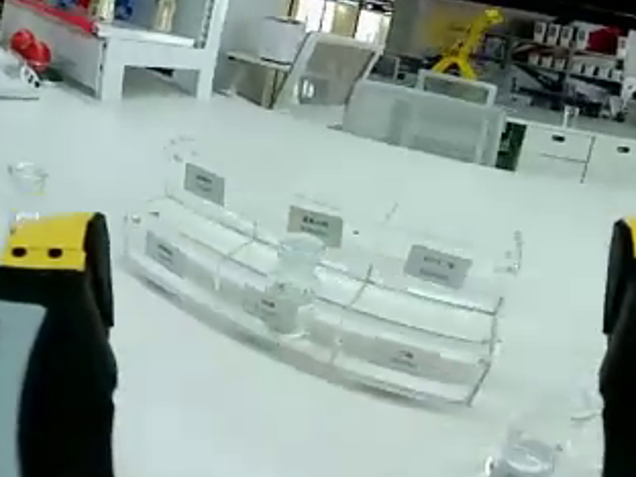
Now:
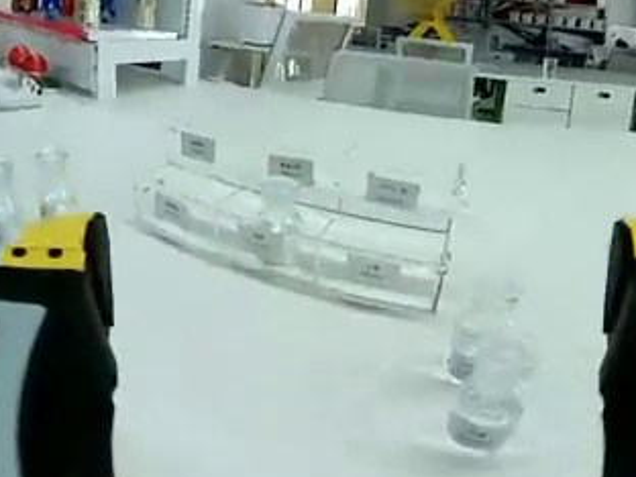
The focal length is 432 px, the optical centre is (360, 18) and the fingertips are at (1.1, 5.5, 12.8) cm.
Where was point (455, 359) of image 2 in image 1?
[501, 468]
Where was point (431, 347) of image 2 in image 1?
[465, 445]
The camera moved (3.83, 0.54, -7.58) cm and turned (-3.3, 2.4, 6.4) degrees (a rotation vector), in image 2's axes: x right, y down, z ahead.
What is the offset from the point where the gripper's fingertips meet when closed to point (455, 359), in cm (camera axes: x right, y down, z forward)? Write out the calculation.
Match in image 1: (501, 468)
Lens distortion: too large to triangulate
Estimated depth ≈ 23.0 cm
Right of the camera ≈ 6.8 cm
Down from the camera ≈ 24.3 cm
From the fingertips = (right, down, depth) − fingertips = (6.8, 24.3, 23.0) − (1.1, 5.5, 12.8) = (5.7, 18.8, 10.2) cm
Between the fingers? no
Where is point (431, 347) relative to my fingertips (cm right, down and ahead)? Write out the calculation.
Match in image 1: (465, 445)
Lens distortion: too large to triangulate
Estimated depth ≈ 27.2 cm
Right of the camera ≈ 5.8 cm
Down from the camera ≈ 26.8 cm
From the fingertips = (right, down, depth) − fingertips = (5.8, 26.8, 27.2) − (1.1, 5.5, 12.8) = (4.7, 21.3, 14.4) cm
Between the fingers? no
